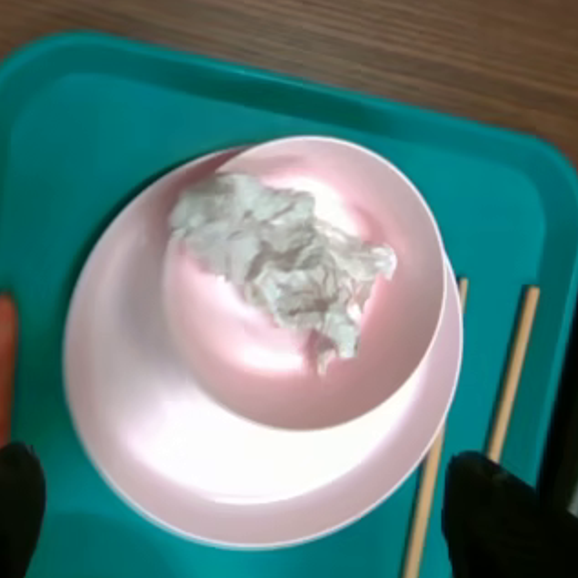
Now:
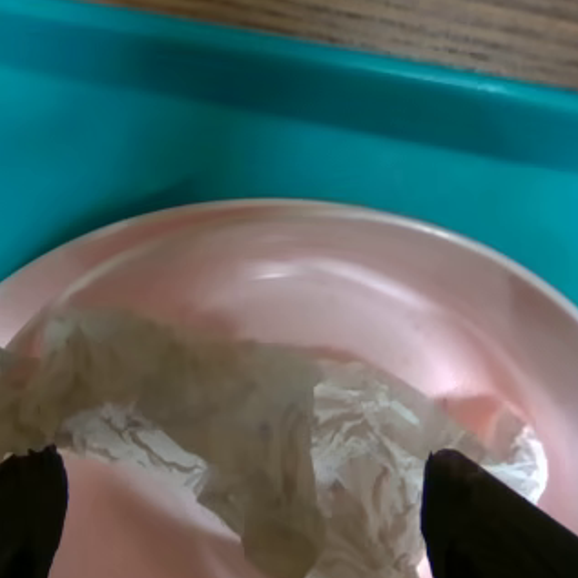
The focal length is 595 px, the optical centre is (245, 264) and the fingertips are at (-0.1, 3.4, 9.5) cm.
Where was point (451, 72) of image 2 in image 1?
[326, 87]
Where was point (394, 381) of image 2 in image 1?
[332, 226]
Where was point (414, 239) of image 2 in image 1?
[345, 152]
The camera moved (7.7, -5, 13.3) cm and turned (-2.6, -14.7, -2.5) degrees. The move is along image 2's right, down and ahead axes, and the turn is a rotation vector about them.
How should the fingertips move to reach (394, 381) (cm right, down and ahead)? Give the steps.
Same point in image 1: (332, 226)
Lens distortion: small
Corrected for the turn = (332, 226) rotated by (2.6, 14.7, 2.5) degrees = (501, 202)
Disparity in y = 202 - 381 = -179 px
Pixels from centre = 202 - 264 = -62 px
Depth = (focal length × move down - pixels from centre × move ahead) / disparity = (595 × (-5) - (-62) × 13.3) / (-179) = (-2975 - (-824.6)) / (-179) = -2150.4 / (-179) = 12.0 cm
Right of the camera = (x - centre x) × depth / focal length = (394 - 245) × 12.0 / 595 = 3.0 cm
Down from the camera = (y - centre y) × depth / focal length = (381 - 264) × 12.0 / 595 = 2.4 cm
Offset = (right, down, depth) - fingertips = (3.0, 2.4, 12.0) - (-0.1, 3.4, 9.5) = (3.1, -1.0, 2.5) cm
Is that point where the fingertips would close? no
